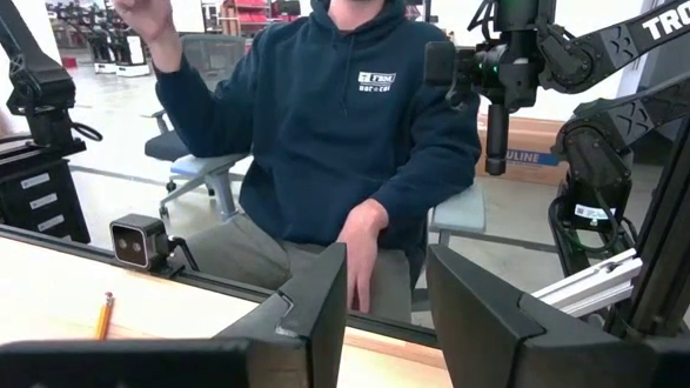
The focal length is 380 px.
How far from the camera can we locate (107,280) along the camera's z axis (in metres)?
0.426

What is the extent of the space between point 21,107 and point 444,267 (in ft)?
2.822

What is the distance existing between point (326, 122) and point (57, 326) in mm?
417

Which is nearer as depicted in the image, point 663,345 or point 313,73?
point 663,345

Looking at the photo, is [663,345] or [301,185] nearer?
[663,345]

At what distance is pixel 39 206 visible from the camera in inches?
26.89

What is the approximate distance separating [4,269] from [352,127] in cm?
47.4

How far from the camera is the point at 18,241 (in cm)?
50.4

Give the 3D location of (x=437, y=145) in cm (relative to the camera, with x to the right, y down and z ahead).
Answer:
(13.9, -7.3, 56.6)

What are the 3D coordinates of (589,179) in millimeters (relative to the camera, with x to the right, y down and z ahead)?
(260, -16, 397)

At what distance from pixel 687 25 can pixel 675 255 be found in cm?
43.8

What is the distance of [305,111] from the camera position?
606 millimetres

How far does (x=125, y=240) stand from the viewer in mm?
399

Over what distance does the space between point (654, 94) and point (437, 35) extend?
0.318 meters

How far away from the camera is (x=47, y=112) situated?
26.97 inches

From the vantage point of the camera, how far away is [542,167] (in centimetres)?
215.8

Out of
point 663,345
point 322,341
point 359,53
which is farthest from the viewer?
point 359,53

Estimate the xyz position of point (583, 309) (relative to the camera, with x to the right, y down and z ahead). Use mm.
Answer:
(161, 78, 251)

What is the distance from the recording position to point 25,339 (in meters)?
0.344

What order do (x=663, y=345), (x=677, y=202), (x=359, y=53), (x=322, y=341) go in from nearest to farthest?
(x=663, y=345) < (x=322, y=341) < (x=677, y=202) < (x=359, y=53)

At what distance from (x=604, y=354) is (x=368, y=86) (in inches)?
22.66

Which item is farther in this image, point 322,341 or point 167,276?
point 167,276

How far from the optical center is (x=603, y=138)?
38.4 cm
